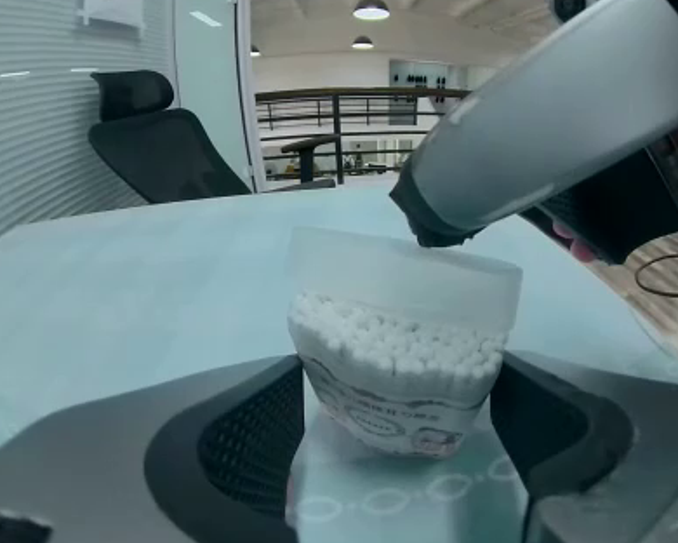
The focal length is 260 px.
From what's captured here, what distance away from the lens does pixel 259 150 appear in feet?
7.339

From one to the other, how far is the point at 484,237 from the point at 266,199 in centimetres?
30.3

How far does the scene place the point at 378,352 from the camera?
0.218ft

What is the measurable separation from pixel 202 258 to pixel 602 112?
30.2 centimetres

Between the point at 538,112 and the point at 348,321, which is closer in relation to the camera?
the point at 538,112

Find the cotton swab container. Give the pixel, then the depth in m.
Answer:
[395, 378], 0.065 m

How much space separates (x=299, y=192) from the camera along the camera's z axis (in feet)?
1.298

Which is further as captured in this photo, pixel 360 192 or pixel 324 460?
pixel 360 192

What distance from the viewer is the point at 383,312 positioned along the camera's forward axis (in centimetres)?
7.8

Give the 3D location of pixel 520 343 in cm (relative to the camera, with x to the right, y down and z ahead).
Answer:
(11.1, 5.0, 14.0)

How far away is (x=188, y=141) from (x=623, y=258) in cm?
117.4

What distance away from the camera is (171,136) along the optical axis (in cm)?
81.4

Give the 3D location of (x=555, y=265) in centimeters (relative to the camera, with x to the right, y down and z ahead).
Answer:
(19.5, 0.1, 18.8)

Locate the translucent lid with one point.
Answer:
[407,270]

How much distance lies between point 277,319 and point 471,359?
0.147 meters

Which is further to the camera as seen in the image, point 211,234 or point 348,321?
point 211,234

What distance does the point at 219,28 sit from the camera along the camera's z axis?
1.319 metres

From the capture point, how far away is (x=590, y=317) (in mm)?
137

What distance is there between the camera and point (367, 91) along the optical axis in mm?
2178
